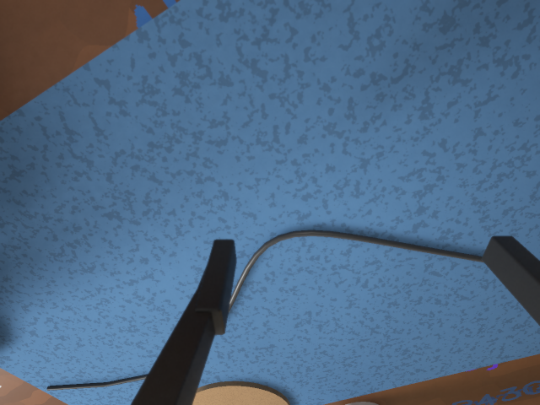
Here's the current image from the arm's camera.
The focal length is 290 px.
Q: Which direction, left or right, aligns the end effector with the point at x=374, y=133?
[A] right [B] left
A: [A] right
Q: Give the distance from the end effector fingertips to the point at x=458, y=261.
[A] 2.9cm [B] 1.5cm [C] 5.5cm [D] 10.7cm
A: [D] 10.7cm
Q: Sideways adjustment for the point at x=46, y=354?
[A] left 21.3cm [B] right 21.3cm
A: [A] left 21.3cm
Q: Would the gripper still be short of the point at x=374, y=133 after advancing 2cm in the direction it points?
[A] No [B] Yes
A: [B] Yes
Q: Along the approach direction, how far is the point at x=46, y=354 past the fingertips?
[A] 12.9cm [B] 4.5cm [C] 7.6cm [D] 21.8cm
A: [B] 4.5cm
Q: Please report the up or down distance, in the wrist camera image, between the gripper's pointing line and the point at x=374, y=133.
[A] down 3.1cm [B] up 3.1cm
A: [B] up 3.1cm
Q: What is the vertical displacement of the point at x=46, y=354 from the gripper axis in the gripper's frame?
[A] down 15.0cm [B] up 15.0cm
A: [A] down 15.0cm
